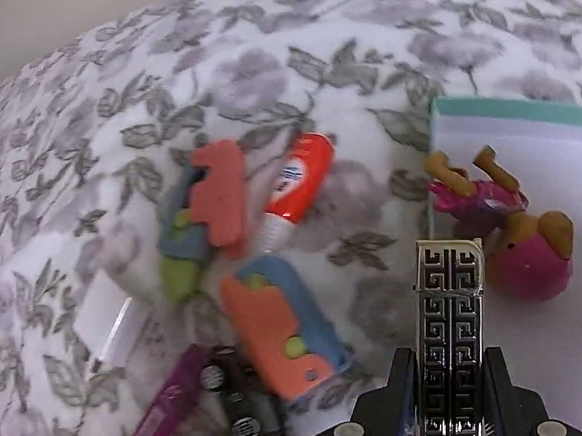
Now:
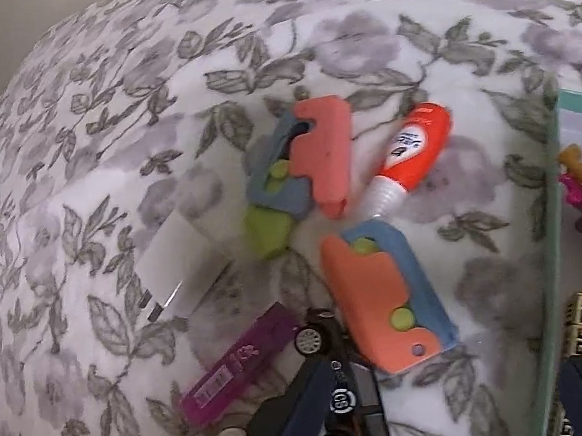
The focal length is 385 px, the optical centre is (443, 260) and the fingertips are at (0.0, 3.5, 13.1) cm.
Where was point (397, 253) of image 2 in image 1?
[285, 285]
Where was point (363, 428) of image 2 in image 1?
out of view
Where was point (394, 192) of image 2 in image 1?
[281, 226]
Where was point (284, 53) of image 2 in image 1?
[187, 101]
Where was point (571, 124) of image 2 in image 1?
[450, 129]
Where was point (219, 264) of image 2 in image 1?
[143, 313]
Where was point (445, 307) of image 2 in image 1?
[337, 330]
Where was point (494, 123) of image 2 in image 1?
[379, 141]
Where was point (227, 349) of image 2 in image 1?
[158, 391]
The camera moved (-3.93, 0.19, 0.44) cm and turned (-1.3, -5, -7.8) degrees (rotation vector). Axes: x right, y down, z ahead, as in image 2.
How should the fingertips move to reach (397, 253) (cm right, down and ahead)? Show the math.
In image 1: (285, 285)
Lens distortion: too large to triangulate
Depth ≈ 17.2 cm
Right of the camera = (x - centre x) × depth / focal length = (397 - 443) × 17.2 / 385 = -2.1 cm
Down from the camera = (y - centre y) × depth / focal length = (253 - 260) × 17.2 / 385 = -0.3 cm
From the fingertips = (right, down, depth) - fingertips = (-2.1, -0.3, 17.2) - (0.0, 3.5, 13.1) = (-2.1, -3.8, 4.1) cm
Would closing now pinch that exact spot? no
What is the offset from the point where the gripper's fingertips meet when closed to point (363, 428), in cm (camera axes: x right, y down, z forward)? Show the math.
In image 1: out of view, so can't triangulate
Depth ≈ 13.7 cm
Right of the camera ≈ -3.1 cm
Down from the camera ≈ 6.5 cm
From the fingertips = (right, down, depth) - fingertips = (-3.1, 6.5, 13.7) - (0.0, 3.5, 13.1) = (-3.1, 3.0, 0.6) cm
Would closing now pinch that exact spot? no
